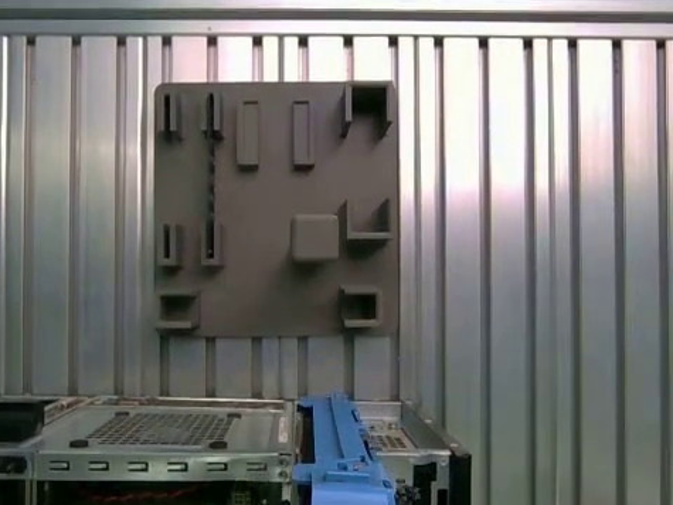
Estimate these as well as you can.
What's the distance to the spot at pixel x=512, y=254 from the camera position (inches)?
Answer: 19.5 inches
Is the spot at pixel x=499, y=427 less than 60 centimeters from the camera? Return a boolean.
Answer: True
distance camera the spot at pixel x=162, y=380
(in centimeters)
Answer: 46.5 centimeters
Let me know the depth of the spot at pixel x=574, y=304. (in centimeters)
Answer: 49.5 centimeters
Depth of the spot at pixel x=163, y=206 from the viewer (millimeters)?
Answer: 465 millimeters
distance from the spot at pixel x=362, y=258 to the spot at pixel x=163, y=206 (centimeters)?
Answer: 17.2 centimeters
